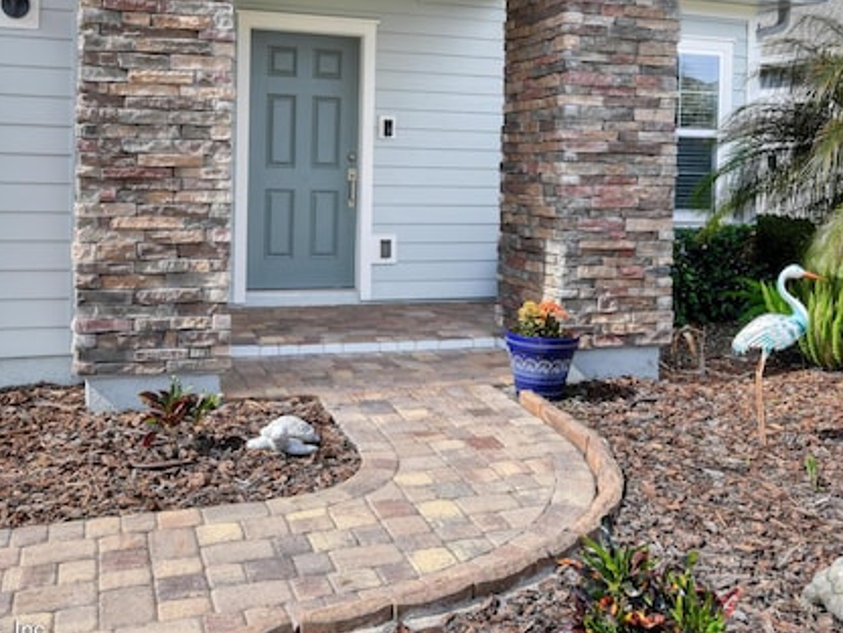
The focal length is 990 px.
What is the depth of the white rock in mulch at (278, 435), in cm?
408.2
